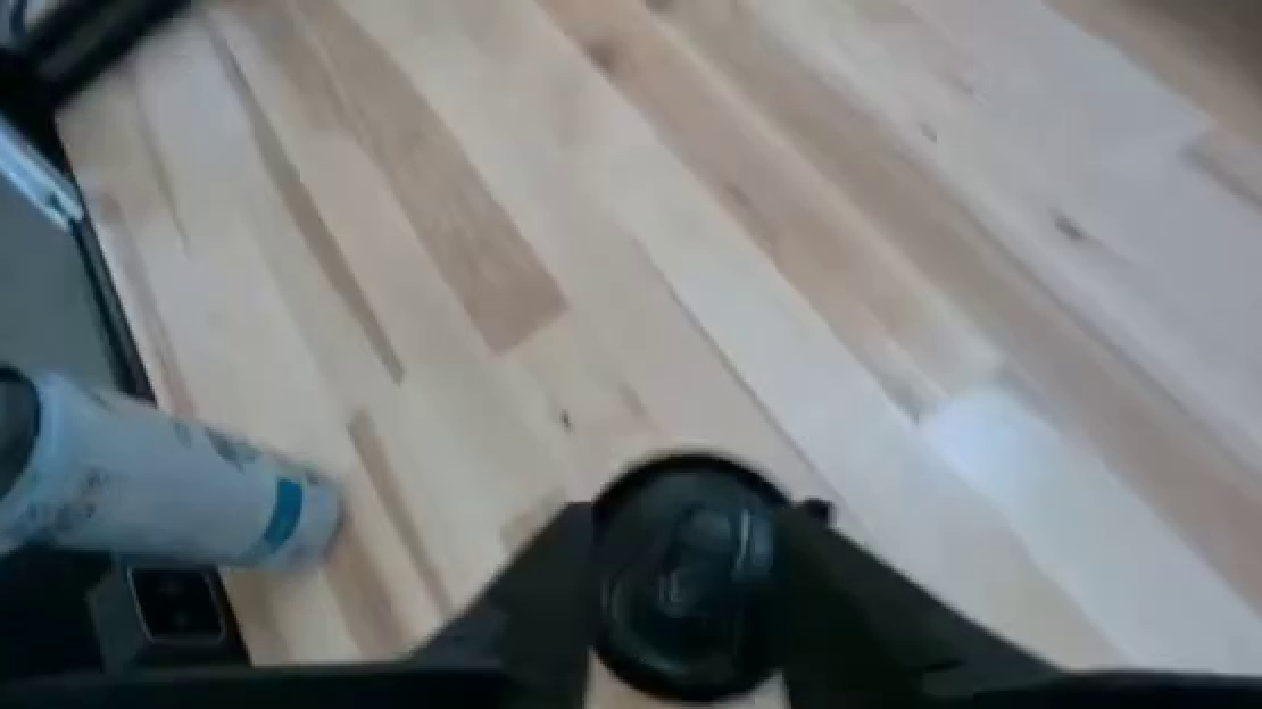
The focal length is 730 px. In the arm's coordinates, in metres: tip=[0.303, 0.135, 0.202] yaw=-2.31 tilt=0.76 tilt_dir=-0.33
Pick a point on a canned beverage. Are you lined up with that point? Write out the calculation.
Canned beverage: at (51, 462)
Spot straight below the gripper: (830, 616)
Error right in the picture ≈ -0.227 m
Error up in the picture ≈ 0.043 m
Picture right, in the arm's axes = (cos(yaw), sin(yaw)) = (cos(-2.31), sin(-2.31)) = (-0.674, -0.739)
Picture up, in the arm's axes = (-sin(yaw), cos(yaw)) = (0.739, -0.674)
Move = error right × picture right + error up × picture up = -0.227 × (-0.674, -0.739) + 0.043 × (0.739, -0.674) = (0.185, 0.139) m
Target = tip + move = (0.303, 0.135) + (0.185, 0.139) = (0.488, 0.274) m
Length of the move = √(0.185² + 0.139²) = 0.231 m
Lined up (within 0.02 m)? 0.231 ≥ 0.02, so no
